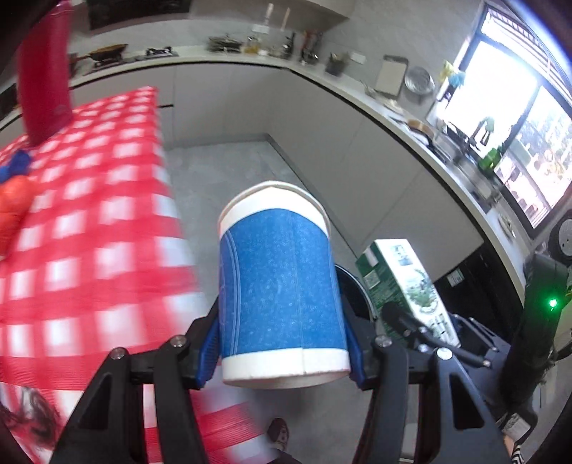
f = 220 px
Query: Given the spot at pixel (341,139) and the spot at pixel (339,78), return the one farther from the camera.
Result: the spot at pixel (339,78)
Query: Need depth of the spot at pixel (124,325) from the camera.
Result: 0.11 m
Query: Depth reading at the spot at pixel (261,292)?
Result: 0.09 m
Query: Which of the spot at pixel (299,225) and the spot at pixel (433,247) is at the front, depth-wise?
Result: the spot at pixel (299,225)
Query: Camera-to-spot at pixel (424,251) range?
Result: 0.90 m
